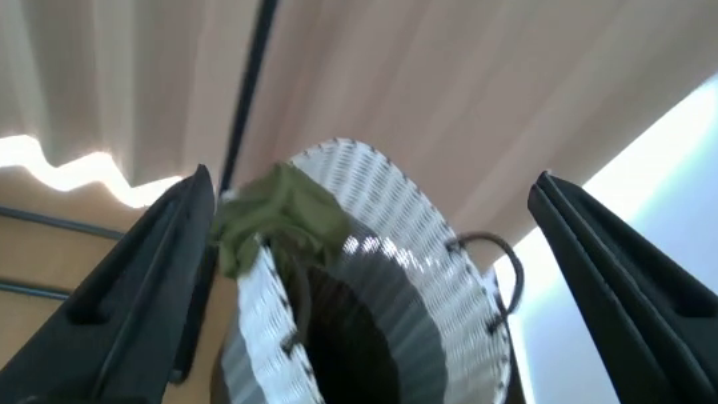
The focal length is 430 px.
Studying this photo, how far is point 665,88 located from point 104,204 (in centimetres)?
125.5

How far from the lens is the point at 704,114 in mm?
845

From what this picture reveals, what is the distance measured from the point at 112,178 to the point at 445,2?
878 millimetres

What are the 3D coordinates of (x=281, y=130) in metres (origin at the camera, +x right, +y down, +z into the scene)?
(-0.193, -0.178, 1.066)

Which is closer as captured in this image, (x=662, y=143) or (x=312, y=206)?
(x=312, y=206)

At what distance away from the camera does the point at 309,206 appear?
0.541m

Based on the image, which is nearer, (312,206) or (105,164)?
(312,206)

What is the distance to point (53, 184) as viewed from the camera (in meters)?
0.978

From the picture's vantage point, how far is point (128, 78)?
3.012 feet

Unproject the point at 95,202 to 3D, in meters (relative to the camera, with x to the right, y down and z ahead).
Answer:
(-0.628, 0.000, 0.993)

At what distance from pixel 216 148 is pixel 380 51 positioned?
18.65 inches

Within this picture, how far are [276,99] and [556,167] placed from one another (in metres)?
0.730

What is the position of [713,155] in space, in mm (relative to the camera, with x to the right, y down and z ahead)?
(657, -87, 811)

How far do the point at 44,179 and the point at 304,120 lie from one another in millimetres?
627

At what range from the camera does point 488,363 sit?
62.2cm

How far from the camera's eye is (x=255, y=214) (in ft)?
1.760

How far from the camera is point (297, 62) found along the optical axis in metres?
0.924

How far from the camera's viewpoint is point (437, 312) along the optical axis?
2.539 ft

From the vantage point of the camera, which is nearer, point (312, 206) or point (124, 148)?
point (312, 206)

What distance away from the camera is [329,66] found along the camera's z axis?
94.8 centimetres

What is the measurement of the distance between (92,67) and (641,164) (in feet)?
3.879
